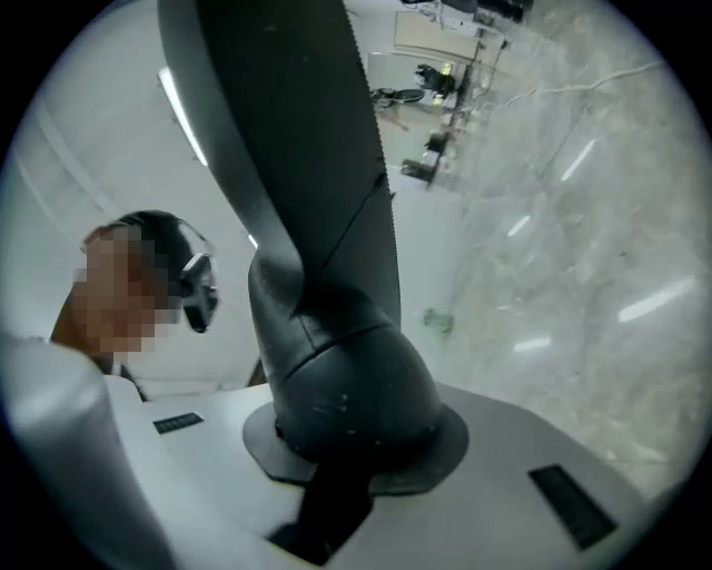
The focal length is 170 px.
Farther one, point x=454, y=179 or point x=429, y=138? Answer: point x=429, y=138
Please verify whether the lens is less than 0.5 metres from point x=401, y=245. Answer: No.
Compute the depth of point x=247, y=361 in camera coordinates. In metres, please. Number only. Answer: 3.49
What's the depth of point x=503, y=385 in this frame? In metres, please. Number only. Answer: 0.34
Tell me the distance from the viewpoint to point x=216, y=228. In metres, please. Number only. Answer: 1.90
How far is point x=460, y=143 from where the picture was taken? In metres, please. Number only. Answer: 1.78
